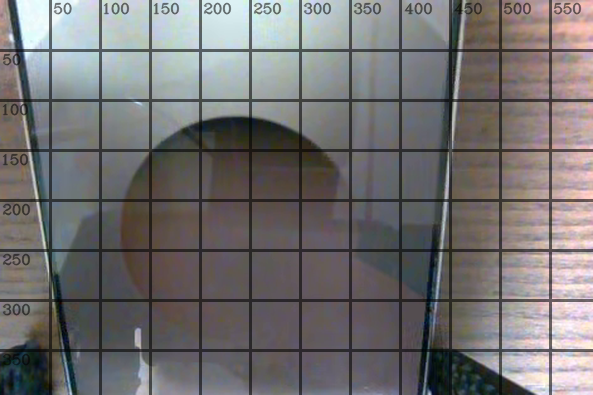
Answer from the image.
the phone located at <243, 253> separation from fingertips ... 0.029 m
